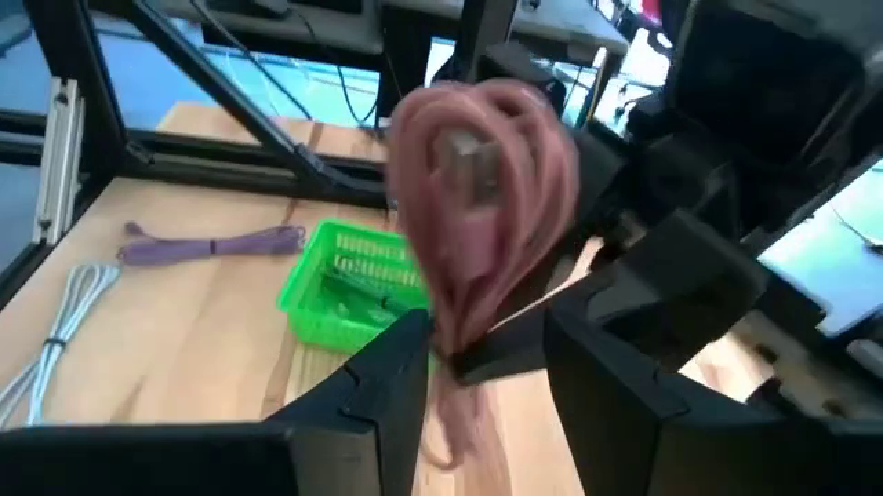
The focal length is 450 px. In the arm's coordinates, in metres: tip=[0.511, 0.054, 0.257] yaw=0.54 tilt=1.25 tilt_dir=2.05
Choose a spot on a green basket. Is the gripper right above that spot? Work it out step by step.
Green basket: pixel (345, 250)
Where the gripper would land: (494, 324)
Error right in the picture ≈ -0.078 m
Error up in the picture ≈ 0.265 m
Picture right, in the arm's axes = (cos(yaw), sin(yaw)) = (cos(0.54), sin(0.54)) = (0.858, 0.514)
Picture up, in the arm's axes = (-sin(yaw), cos(yaw)) = (-0.514, 0.858)
Move = error right × picture right + error up × picture up = -0.078 × (0.858, 0.514) + 0.265 × (-0.514, 0.858) = (-0.203, 0.187) m
New position = tip + move = (0.511, 0.054) + (-0.203, 0.187) = (0.308, 0.241) m
Distance to move = √((-0.203)² + 0.187²) = 0.276 m
Lined up (within 0.02 m)? 0.276 ≥ 0.02, so no
